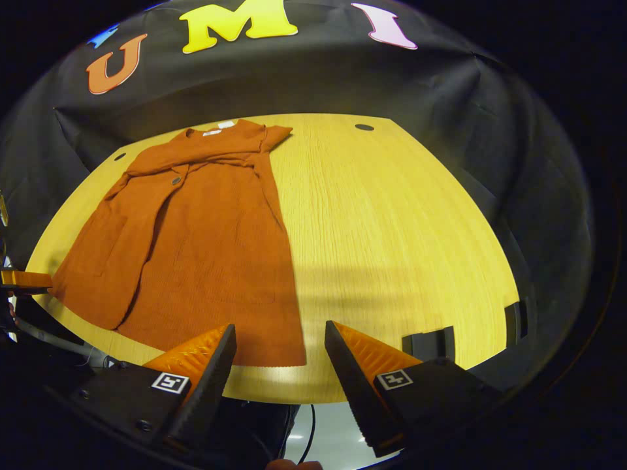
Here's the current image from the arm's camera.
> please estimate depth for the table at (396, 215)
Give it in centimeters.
Approx. 28.2 cm.
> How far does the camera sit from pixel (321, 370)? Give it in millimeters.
Approx. 149 mm.
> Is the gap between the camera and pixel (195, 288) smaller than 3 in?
No.
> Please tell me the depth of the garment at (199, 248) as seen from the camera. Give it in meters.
Approx. 0.227 m.
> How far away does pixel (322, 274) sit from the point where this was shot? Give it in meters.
Approx. 0.218 m.
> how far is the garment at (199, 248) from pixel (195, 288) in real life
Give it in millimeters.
Approx. 62 mm.
